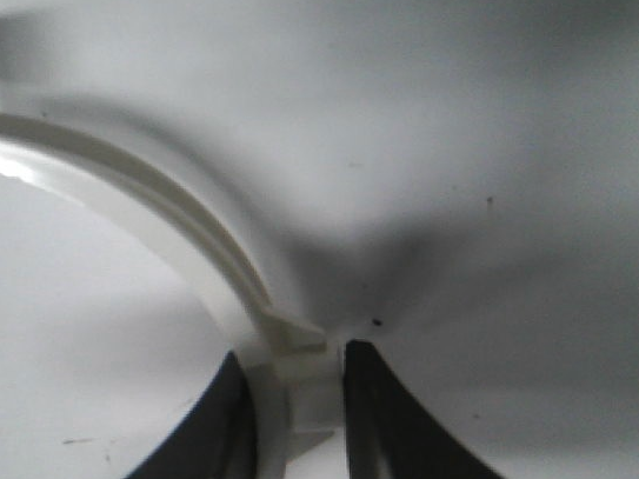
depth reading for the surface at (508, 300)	13.8 centimeters
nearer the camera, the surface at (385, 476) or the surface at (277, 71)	The surface at (385, 476)
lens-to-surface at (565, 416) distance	14.8 centimeters
